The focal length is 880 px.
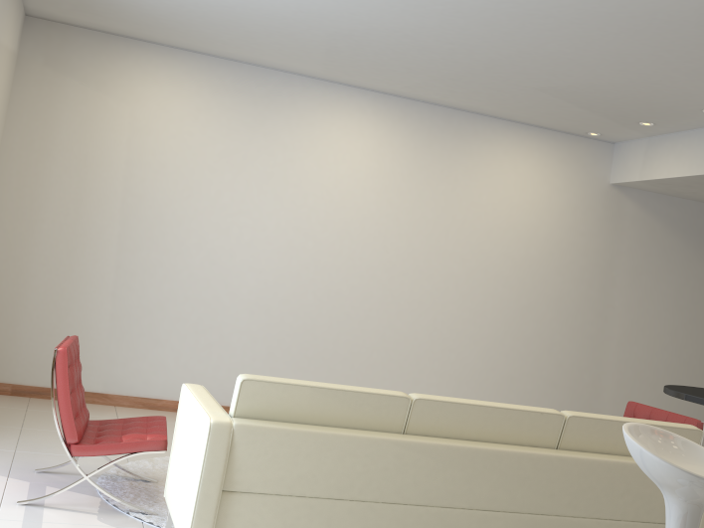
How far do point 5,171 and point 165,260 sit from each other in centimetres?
153

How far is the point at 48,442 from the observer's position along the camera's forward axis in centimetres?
600

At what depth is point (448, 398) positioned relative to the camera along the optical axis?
13.3ft

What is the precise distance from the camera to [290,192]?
8.11 meters

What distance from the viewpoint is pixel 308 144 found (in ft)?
26.7

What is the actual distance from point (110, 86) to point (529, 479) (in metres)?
5.20

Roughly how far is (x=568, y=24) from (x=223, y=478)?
141 inches

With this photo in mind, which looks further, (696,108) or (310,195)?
(310,195)

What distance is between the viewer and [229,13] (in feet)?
21.1

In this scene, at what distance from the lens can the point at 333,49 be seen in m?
7.01

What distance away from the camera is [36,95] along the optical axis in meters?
7.41

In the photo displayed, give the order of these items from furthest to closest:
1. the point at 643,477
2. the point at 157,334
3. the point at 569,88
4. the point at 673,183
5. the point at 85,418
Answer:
the point at 673,183, the point at 157,334, the point at 569,88, the point at 85,418, the point at 643,477

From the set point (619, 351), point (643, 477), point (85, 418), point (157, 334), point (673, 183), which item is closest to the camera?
point (643, 477)

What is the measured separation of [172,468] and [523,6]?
335cm

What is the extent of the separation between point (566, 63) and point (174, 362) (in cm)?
418

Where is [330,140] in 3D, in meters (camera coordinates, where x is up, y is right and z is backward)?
(1.16, -0.20, -8.21)

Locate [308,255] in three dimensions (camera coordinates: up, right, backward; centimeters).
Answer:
(9, -40, -818)

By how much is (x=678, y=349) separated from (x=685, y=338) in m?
0.15

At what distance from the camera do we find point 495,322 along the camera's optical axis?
345 inches

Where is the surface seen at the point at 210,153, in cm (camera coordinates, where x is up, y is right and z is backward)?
(99, -128, -787)

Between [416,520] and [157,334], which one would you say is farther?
[157,334]

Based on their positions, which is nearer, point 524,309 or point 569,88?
point 569,88

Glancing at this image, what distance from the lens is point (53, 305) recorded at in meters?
7.52
